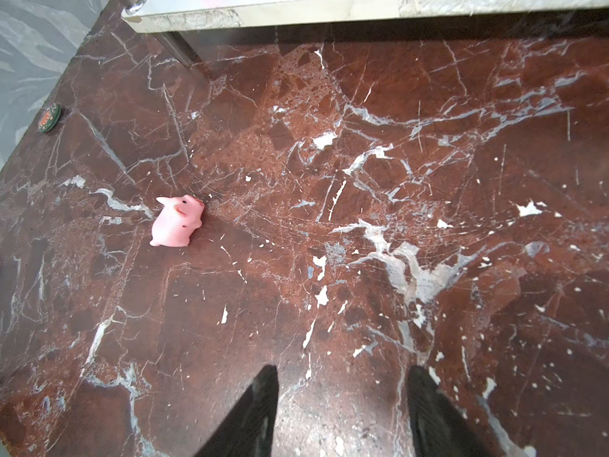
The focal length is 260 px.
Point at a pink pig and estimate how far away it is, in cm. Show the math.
Pixel: (177, 221)
Opposite edges: (174, 246), (180, 197)
Size in pixels = √((180 - 174)² + (246 - 197)²) = 49 px
Actual size ≈ 4.1 cm
Distance from the camera = focal length × actual size / size in pixels = 260 × 4.1 / 49 = 21.8 cm
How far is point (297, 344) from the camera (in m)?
0.179
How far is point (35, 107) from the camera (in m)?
0.483
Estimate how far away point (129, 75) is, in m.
0.369
